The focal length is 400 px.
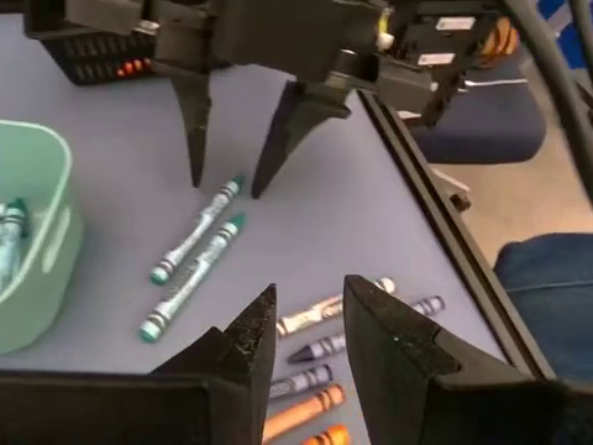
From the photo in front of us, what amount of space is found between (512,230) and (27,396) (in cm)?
146.7

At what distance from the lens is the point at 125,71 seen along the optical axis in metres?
0.284

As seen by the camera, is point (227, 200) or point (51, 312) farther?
point (227, 200)

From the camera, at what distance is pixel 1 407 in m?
0.034

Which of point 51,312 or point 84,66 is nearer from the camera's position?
point 51,312

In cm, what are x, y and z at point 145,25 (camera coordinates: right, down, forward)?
(-7.0, -9.1, 17.9)

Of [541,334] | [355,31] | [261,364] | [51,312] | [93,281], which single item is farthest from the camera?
[541,334]

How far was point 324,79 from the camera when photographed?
0.158m

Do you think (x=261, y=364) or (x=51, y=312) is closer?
(x=261, y=364)

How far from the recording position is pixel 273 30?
143 mm

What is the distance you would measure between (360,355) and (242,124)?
0.756ft

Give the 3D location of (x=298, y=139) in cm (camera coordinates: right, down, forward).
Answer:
(0.0, -4.7, 22.6)

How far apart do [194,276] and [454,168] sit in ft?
4.521

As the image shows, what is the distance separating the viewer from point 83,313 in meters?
0.194

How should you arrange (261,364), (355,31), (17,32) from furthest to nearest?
(17,32), (355,31), (261,364)

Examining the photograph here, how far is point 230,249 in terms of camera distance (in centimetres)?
23.0

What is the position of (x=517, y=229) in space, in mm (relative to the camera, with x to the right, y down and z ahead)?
(697, 22, 1329)

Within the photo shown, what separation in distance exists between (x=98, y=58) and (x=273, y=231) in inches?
6.79

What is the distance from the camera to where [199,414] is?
3.7cm

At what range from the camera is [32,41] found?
0.307 metres

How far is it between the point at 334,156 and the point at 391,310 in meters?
0.213

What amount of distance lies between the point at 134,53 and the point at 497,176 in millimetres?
1426

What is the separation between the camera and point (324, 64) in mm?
154
